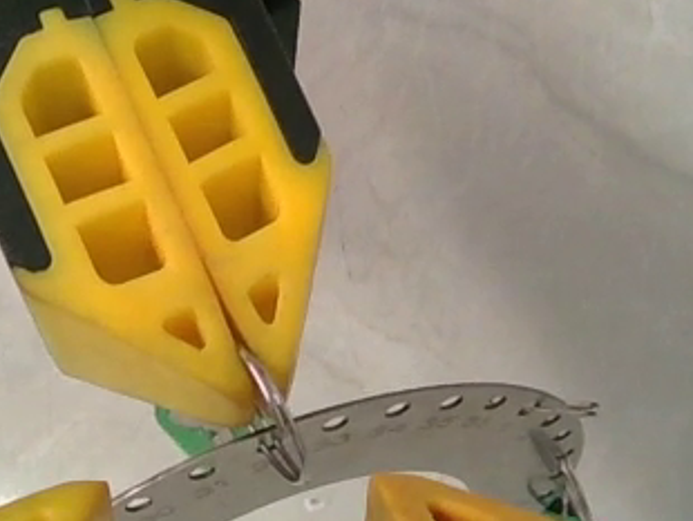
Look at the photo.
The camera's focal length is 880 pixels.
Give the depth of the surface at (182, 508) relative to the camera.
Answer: about 14.1 centimetres
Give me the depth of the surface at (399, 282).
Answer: about 41.3 centimetres
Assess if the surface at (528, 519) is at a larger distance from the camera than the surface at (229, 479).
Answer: no
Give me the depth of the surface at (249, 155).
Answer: about 12.9 centimetres
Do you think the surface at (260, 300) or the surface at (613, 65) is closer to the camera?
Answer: the surface at (260, 300)
